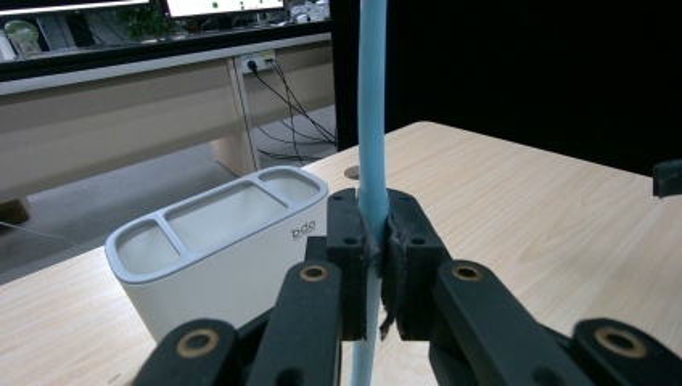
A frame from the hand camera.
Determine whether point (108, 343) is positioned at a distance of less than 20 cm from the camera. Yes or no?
No.
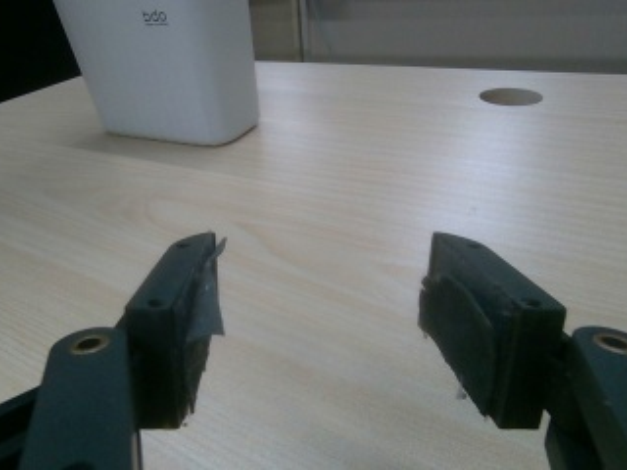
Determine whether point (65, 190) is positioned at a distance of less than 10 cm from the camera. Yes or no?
No.
